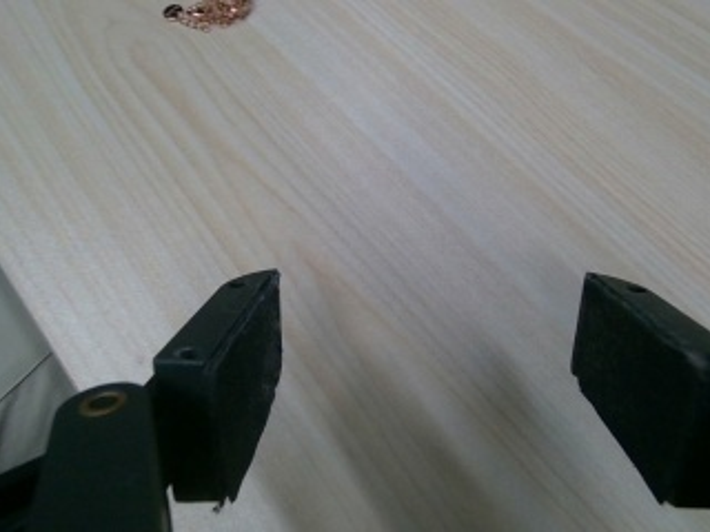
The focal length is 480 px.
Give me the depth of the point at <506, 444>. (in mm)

117 millimeters

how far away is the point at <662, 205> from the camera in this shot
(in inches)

5.4 inches

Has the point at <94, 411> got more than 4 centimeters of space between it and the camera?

Yes

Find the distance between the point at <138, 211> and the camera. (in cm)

14.5 centimeters

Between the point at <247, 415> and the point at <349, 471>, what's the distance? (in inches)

2.0 inches

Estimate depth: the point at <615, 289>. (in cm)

8.2 centimeters

